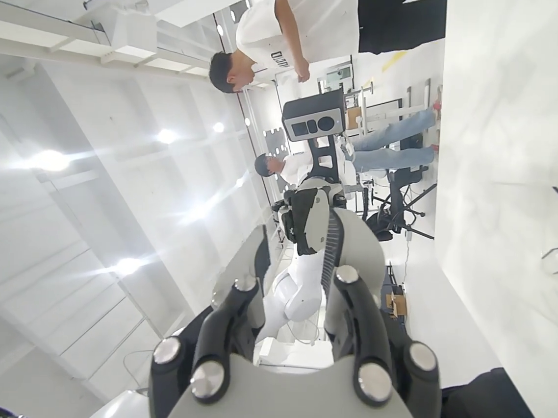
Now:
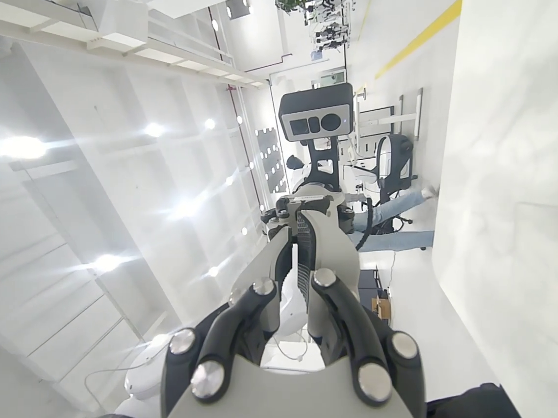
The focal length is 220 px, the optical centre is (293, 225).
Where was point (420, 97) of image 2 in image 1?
[428, 88]
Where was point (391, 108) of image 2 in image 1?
[399, 100]
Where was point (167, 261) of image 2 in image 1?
[183, 263]
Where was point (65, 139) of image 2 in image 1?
[86, 150]
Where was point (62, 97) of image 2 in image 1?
[80, 110]
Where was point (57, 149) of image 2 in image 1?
[78, 161]
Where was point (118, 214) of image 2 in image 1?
[136, 219]
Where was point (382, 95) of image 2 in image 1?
[390, 88]
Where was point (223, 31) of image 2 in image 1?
[228, 35]
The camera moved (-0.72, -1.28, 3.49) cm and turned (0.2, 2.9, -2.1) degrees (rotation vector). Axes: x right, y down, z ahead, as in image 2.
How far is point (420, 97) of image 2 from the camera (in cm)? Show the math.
Match in image 1: (428, 88)
Lens distortion: small
With the camera's turn undone = (428, 88) rotated by (-0.2, -2.9, 2.1) degrees = (418, 98)
Parallax in x = 418 - 420 = -2 px, too small to triangulate
Depth ~ 215.1 cm
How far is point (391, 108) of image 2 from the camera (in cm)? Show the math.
Match in image 1: (399, 100)
Lens distortion: small
With the camera's turn undone = (399, 100) rotated by (-0.2, -2.9, 2.1) degrees = (390, 108)
Parallax in x = 390 - 391 = -1 px, too small to triangulate
Depth ~ 311.9 cm
